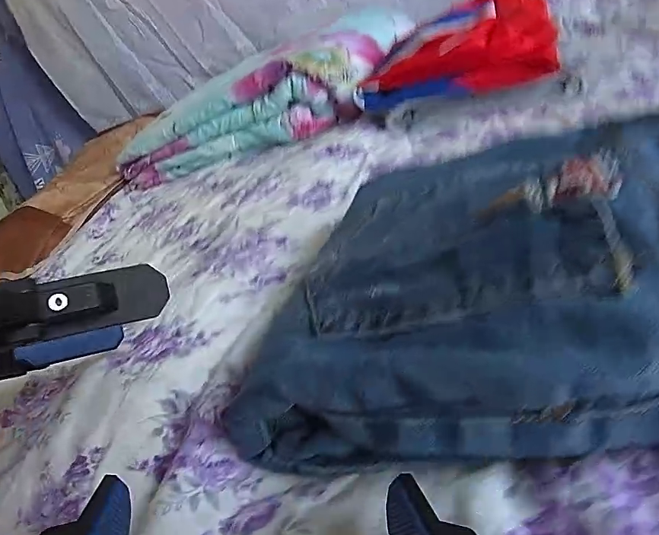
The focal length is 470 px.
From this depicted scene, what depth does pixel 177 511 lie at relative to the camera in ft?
0.486

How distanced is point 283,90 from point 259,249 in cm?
33.1

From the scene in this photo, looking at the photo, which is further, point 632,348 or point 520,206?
point 520,206

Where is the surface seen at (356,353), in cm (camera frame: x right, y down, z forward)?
(0.8, 2.5, 13.7)

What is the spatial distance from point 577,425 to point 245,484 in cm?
11.7

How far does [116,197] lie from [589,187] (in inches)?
29.26

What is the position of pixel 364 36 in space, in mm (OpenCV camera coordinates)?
(63, -348, 644)

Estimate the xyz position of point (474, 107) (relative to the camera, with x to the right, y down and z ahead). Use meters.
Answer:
(0.156, -0.174, 0.466)

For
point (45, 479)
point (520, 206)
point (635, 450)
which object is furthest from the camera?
point (45, 479)

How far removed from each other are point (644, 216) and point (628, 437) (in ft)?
0.198

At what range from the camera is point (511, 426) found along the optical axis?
11.5 cm

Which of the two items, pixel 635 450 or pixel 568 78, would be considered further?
pixel 568 78

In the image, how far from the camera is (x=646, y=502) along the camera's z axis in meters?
0.095

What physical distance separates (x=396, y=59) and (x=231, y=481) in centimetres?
48.4

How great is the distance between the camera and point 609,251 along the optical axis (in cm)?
10.7

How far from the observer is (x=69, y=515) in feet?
0.495

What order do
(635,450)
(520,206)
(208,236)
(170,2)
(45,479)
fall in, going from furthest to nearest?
(170,2), (208,236), (45,479), (520,206), (635,450)

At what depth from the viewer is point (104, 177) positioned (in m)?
0.781

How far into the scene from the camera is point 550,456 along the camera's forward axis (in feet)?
0.380

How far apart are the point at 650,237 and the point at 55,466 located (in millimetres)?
245

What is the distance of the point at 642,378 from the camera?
3.48 inches

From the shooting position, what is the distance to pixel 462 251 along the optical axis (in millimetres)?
145

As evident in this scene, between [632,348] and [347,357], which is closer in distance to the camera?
[632,348]
